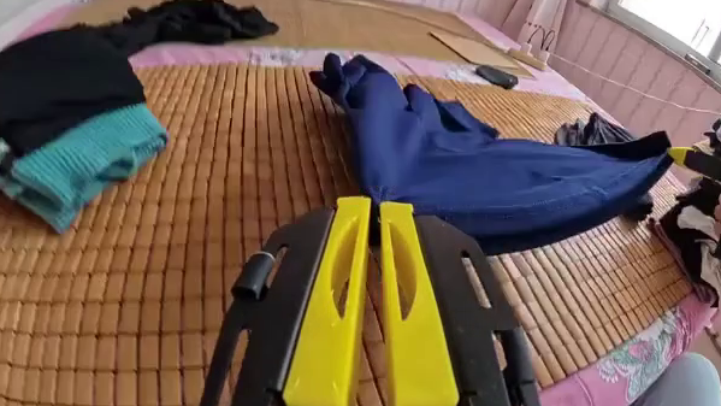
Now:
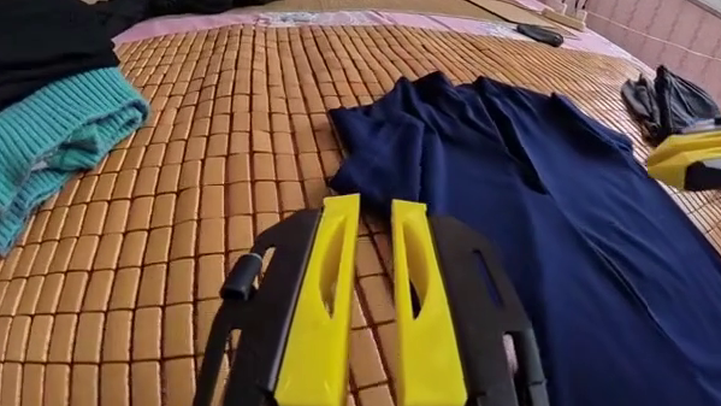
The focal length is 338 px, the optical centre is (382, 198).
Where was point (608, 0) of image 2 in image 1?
[577, 40]
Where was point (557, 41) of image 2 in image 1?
[511, 84]
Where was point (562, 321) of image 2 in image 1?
hidden
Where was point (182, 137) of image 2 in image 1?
[193, 160]
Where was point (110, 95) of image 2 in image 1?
[142, 128]
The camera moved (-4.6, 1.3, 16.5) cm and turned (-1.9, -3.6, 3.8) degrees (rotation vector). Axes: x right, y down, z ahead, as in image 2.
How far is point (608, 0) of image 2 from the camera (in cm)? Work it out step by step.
In image 1: (577, 40)
Lens distortion: too large to triangulate
Depth by eye ≈ 157.8 cm
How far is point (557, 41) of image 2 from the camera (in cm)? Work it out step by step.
In image 1: (511, 84)
Lens distortion: too large to triangulate
Depth by eye ≈ 89.9 cm
